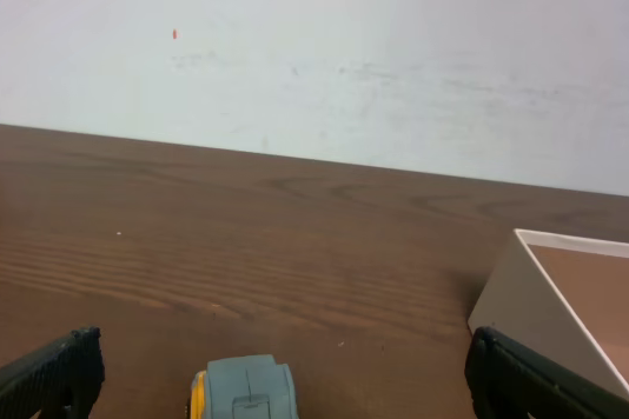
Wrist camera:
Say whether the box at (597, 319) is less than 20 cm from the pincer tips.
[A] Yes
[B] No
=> B
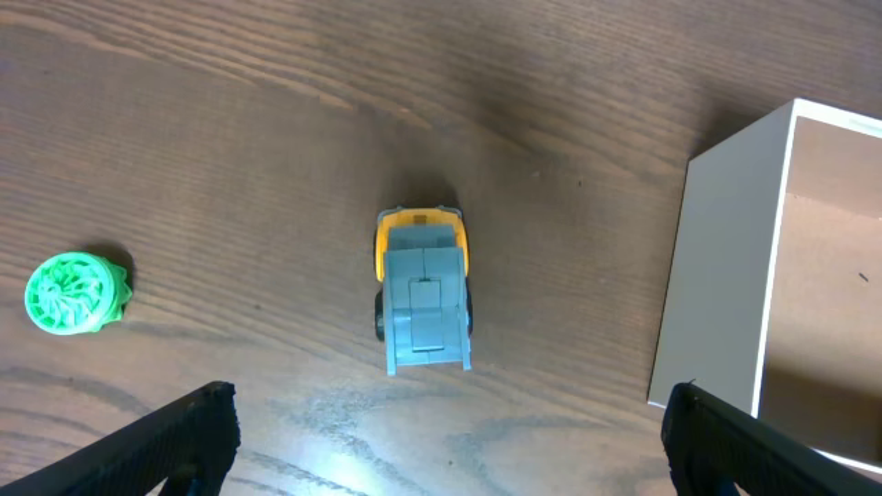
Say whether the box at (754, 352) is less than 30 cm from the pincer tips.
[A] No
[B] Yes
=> B
